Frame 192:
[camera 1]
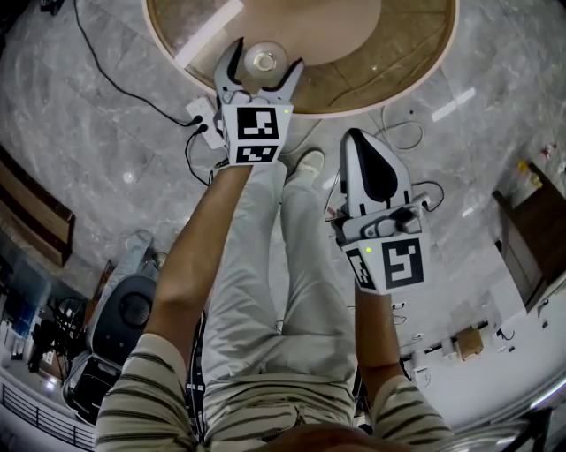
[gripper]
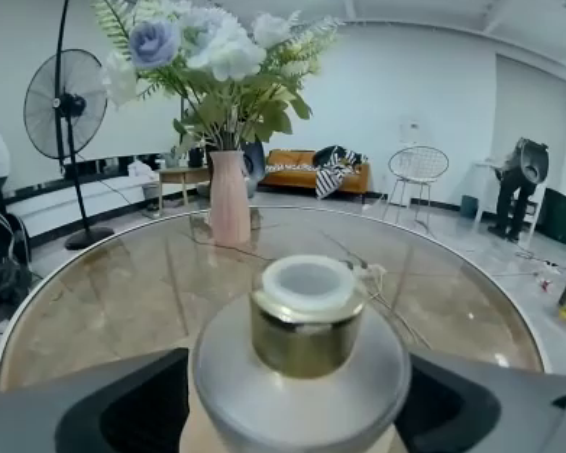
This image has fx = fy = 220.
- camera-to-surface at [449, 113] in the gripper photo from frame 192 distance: 2.4 meters
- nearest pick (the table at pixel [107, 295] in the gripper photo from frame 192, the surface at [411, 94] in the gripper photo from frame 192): the table at pixel [107, 295] in the gripper photo from frame 192
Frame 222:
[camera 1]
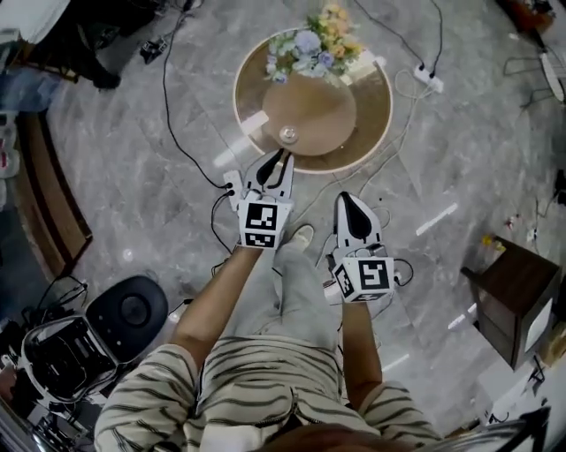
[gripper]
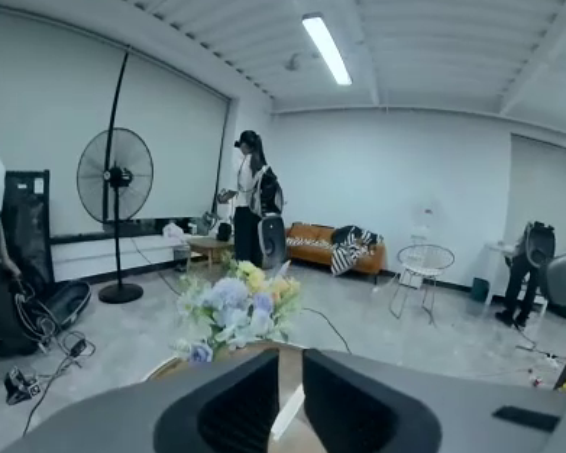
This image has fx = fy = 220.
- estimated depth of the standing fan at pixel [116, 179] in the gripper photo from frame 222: 1.5 meters
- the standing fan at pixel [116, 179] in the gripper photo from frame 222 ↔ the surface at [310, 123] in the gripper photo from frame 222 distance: 3.1 meters
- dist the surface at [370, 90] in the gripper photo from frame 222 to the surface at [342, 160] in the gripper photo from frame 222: 1.1 meters
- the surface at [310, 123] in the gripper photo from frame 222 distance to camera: 3.7 meters
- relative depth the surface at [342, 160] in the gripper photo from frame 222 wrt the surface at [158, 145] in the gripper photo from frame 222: 1.1 meters
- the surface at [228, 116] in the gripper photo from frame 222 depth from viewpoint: 3.2 meters
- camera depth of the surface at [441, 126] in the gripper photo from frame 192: 2.5 meters
